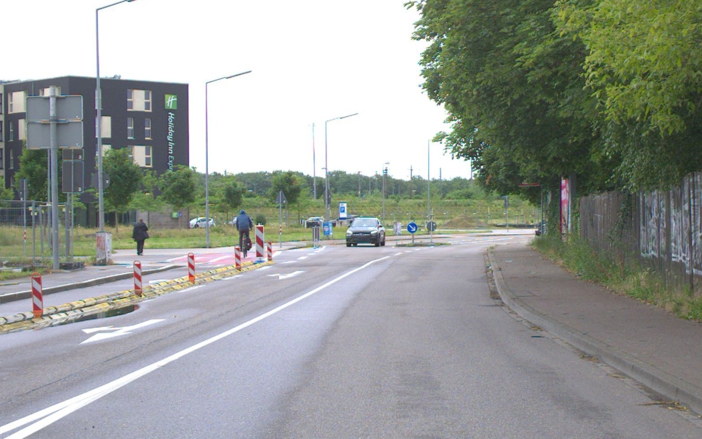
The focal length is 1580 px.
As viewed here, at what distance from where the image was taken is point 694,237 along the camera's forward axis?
2505 cm

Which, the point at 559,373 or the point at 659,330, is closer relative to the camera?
the point at 559,373

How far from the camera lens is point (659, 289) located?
26497mm

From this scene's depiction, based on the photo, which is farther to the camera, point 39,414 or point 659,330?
point 659,330

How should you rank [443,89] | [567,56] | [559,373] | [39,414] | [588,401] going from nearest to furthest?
[39,414] → [588,401] → [559,373] → [567,56] → [443,89]

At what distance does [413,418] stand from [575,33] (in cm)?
720

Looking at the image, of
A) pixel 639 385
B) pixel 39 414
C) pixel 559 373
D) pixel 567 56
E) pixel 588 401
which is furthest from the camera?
pixel 567 56

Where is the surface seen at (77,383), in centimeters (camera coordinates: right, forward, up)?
(-259, 1501, -155)

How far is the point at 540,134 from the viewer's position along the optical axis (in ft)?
100

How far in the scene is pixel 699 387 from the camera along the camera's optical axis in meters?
13.8

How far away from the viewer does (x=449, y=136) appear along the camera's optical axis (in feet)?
210

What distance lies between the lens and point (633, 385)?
598 inches

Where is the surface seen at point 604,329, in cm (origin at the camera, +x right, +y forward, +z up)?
(329, 2045, -142)

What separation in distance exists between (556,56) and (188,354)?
5837 millimetres

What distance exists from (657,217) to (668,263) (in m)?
1.76

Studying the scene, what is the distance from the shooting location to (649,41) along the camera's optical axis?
12464 millimetres

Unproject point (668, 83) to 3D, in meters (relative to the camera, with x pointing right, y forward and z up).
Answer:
(2.78, 13.83, 1.18)

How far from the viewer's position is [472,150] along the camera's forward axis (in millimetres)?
65027

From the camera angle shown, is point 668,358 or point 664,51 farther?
point 668,358

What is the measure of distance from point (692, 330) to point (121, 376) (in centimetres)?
762

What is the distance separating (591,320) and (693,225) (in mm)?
3783

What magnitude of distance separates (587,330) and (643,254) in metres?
13.5

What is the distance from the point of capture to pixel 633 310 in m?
24.2
